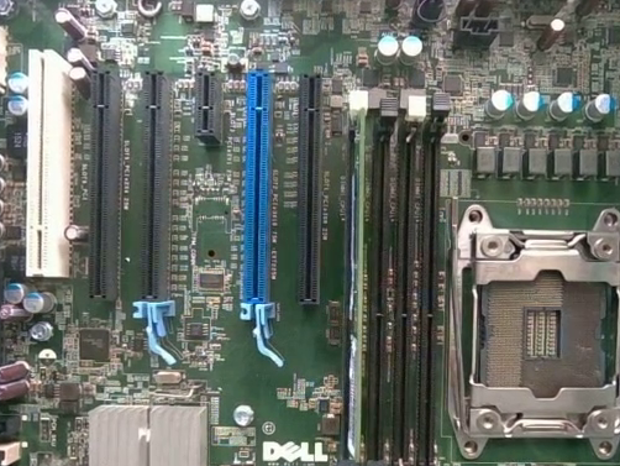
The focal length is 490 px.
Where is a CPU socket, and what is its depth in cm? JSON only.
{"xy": [541, 314], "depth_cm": 20.0}
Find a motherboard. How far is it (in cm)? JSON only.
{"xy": [297, 236], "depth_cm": 20.1}
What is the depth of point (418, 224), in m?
0.200
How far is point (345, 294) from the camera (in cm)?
20.0
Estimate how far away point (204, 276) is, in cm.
20.0
